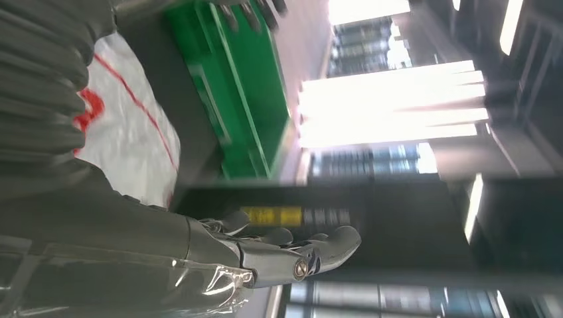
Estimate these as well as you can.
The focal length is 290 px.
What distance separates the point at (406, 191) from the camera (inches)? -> It's 13.7 in away.
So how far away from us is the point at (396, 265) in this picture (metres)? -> Approximately 0.280 m.
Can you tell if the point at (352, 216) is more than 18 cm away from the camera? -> yes
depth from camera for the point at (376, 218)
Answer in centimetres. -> The depth is 33.2 cm.
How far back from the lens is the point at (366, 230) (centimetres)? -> 32.1 cm from the camera.
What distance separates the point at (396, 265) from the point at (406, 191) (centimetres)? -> Best guess: 10.4 cm.
